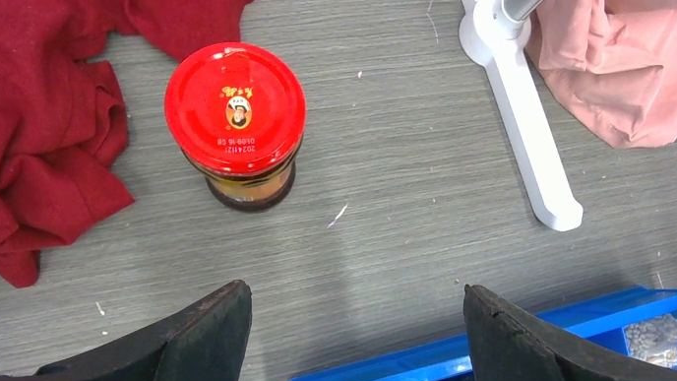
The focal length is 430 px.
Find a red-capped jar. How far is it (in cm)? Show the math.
Location: (233, 102)
Edge pixels: (188, 159), (300, 85)
Span in pixels = √((300 − 188)² + (159 − 85)²) = 134 px
Actual span ≈ 6.5 cm
Distance = focal length × actual span / span in pixels = 430 × 6.5 / 134 = 20.9 cm
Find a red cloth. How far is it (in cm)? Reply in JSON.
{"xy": [36, 130], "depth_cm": 26.5}
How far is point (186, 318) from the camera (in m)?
0.103
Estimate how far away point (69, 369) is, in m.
0.070
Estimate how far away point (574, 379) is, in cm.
7.1
